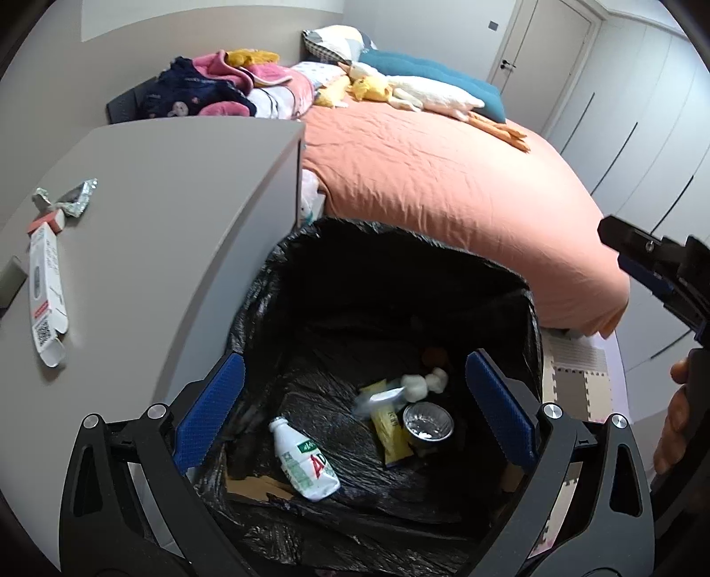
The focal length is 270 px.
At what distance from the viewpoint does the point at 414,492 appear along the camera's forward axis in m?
0.331

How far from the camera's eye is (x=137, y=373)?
0.125 m

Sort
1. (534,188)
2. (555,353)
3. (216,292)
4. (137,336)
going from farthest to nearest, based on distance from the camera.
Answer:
(555,353) > (534,188) > (216,292) > (137,336)

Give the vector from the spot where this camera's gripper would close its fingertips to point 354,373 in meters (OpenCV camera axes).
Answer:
(-0.005, 0.116, 0.315)

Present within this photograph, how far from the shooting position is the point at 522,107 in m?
2.125

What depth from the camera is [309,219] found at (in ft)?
1.801

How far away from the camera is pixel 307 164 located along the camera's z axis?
0.731 metres

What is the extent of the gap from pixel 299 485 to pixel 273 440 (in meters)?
0.084

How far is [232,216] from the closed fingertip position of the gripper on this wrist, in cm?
15.9

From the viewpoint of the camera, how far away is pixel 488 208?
80.7cm

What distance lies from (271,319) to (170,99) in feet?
1.790

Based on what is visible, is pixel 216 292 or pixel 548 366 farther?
pixel 548 366

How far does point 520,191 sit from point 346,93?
96.5cm

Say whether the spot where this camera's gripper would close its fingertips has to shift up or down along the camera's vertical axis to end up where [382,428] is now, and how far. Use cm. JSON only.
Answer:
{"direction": "down", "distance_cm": 19.3}

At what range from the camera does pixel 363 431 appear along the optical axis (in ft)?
1.292

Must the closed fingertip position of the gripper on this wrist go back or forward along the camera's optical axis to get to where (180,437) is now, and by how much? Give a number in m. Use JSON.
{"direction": "back", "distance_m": 0.074}

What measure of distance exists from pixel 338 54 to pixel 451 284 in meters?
1.648

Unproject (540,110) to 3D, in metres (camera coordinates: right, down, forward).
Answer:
(2.034, -1.922, 2.087)

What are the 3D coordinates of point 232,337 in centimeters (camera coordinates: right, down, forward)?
(-12.2, 5.3, 24.4)

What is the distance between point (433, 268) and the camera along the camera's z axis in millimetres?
364

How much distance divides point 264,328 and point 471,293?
11.06 inches

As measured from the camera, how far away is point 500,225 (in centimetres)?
78.7

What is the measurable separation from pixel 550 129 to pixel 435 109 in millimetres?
2169

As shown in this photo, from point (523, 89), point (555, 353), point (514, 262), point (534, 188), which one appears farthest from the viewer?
point (523, 89)

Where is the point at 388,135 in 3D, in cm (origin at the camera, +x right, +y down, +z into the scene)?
(11.9, -57.1, 94.9)

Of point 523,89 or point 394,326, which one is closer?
point 394,326

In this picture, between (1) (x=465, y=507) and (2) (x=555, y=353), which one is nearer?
(1) (x=465, y=507)
